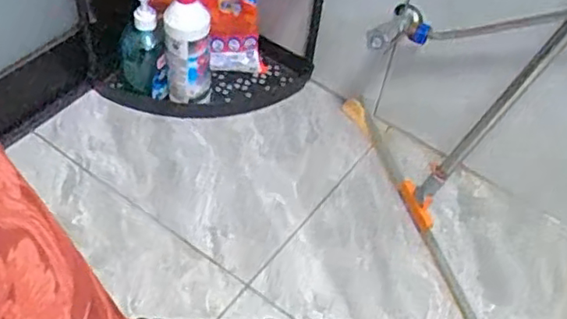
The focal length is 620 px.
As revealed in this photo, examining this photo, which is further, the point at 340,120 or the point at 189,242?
the point at 340,120

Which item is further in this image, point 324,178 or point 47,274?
point 324,178

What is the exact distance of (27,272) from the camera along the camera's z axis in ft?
0.546

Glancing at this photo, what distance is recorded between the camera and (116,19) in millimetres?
865

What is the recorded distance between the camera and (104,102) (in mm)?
958

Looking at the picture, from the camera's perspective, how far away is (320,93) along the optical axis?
995 mm

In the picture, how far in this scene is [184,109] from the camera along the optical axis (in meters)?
0.928

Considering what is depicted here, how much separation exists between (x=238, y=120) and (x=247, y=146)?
4.8cm

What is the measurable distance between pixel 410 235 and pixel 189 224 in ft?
0.971

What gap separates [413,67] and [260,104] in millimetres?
248

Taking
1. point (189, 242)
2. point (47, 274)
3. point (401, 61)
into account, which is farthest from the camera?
point (401, 61)

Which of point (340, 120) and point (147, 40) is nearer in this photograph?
point (147, 40)

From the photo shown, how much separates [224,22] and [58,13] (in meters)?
0.236

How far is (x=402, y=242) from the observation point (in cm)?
82.7

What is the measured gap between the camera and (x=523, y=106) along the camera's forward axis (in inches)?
32.41

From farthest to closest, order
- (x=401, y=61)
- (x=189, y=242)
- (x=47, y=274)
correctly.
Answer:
(x=401, y=61) > (x=189, y=242) > (x=47, y=274)

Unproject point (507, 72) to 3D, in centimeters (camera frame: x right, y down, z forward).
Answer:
(27.9, -10.8, 78.4)

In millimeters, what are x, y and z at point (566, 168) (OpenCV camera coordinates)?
(384, 13, 851)

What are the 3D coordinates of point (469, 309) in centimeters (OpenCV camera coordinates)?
(23.3, 18.8, 77.9)

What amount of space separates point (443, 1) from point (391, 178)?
0.262 metres

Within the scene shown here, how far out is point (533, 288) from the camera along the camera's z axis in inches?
33.08

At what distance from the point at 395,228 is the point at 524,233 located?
0.196 metres

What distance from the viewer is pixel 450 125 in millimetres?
924
